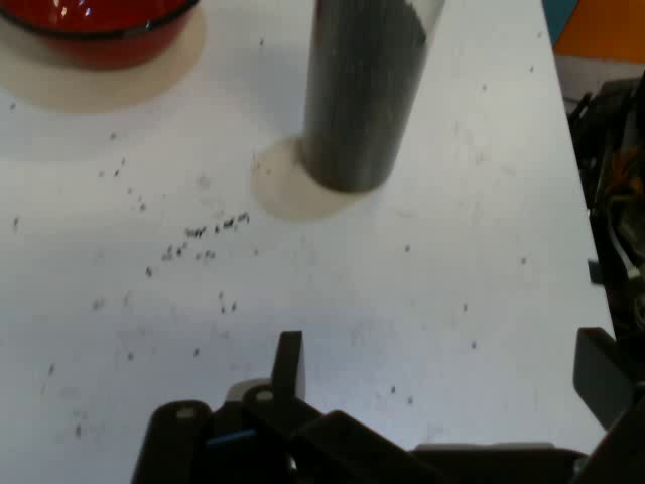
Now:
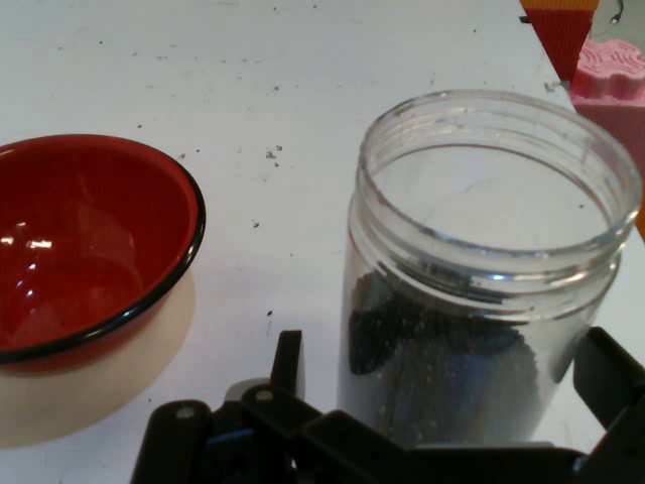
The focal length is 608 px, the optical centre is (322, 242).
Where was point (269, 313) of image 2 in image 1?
[261, 42]
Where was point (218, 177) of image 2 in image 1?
out of view
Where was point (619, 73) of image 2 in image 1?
out of view
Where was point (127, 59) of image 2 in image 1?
out of view
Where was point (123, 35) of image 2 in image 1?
out of view
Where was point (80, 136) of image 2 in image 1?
out of view
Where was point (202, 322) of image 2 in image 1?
[211, 46]
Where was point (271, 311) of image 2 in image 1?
[262, 40]
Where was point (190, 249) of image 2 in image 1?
out of view
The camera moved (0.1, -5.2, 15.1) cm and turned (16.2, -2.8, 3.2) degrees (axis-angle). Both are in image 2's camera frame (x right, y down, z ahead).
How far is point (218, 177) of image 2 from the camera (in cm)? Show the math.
Same point in image 1: out of view, so can't triangulate
Estimated depth ≈ 42.2 cm
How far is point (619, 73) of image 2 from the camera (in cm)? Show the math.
Same point in image 1: out of view, so can't triangulate
Estimated depth ≈ 94.2 cm
